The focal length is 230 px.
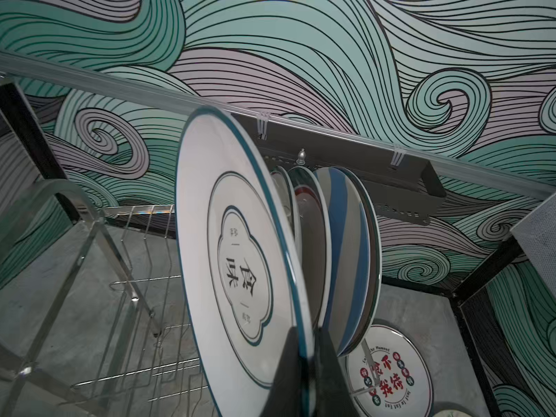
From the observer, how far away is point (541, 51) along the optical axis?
318 mm

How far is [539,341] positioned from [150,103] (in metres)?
0.96

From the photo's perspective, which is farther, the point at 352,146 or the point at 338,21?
the point at 352,146

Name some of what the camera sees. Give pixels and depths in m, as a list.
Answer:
- teal-edged plate (239, 270): 0.161 m

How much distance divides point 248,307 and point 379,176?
0.41m

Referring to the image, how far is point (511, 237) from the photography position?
1.745 feet

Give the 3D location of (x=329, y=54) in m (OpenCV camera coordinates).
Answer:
(0.092, -0.252, 0.397)

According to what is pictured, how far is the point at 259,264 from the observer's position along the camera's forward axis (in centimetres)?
13.6

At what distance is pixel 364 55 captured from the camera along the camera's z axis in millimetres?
385

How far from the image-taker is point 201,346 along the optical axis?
0.647 ft

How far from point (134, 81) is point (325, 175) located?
18.00 inches

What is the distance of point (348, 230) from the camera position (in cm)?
21.2

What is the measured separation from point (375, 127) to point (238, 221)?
1.345 feet

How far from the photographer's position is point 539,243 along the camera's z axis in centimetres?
39.7

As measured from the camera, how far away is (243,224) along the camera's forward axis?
145 millimetres

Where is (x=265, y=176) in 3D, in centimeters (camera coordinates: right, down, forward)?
(-0.4, -1.1, 8.8)

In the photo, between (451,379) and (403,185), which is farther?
(451,379)

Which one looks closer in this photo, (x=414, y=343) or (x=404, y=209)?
(x=404, y=209)
